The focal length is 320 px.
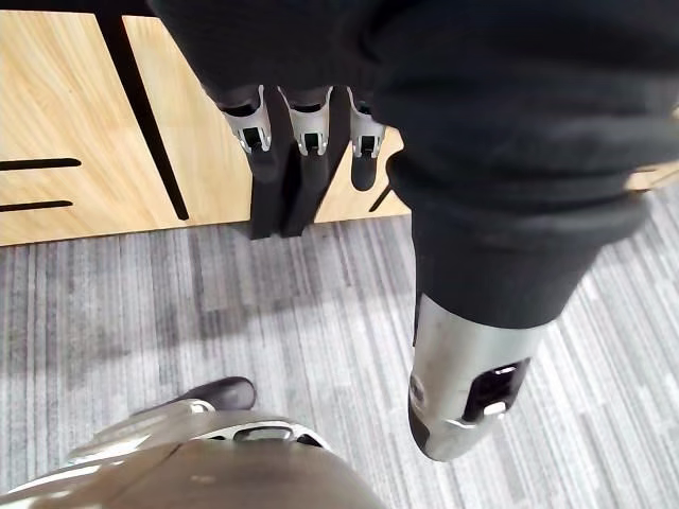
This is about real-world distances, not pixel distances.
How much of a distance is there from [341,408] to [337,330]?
149 mm

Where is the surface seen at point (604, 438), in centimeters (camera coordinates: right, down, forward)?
(61.0, 41.5, 76.4)

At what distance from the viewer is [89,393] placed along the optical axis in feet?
1.729

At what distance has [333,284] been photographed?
0.700 meters

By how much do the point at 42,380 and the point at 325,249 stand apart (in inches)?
21.10

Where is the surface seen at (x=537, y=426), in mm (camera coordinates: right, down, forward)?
(430, 369, 732)

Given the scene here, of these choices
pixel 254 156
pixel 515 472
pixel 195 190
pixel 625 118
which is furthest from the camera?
pixel 515 472

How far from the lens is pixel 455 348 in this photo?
81mm

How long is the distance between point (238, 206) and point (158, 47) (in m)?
0.299

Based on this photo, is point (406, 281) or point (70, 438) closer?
point (70, 438)

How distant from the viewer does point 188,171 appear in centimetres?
43.0

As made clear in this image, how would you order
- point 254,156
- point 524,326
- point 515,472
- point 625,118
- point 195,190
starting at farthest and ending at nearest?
1. point 515,472
2. point 195,190
3. point 254,156
4. point 524,326
5. point 625,118

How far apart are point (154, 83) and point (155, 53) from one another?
0.031 meters

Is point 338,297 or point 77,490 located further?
point 338,297

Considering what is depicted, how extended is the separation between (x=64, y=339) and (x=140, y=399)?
16.5 centimetres

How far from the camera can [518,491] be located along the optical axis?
67.7cm

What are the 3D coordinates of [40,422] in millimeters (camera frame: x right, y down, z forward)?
(-481, 248, 498)

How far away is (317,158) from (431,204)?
0.123m

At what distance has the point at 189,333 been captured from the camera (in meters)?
0.595

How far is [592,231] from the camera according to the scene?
0.193ft

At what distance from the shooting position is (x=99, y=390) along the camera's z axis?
53.1cm

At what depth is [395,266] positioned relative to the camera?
2.487ft

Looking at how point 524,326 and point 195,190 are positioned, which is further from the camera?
point 195,190
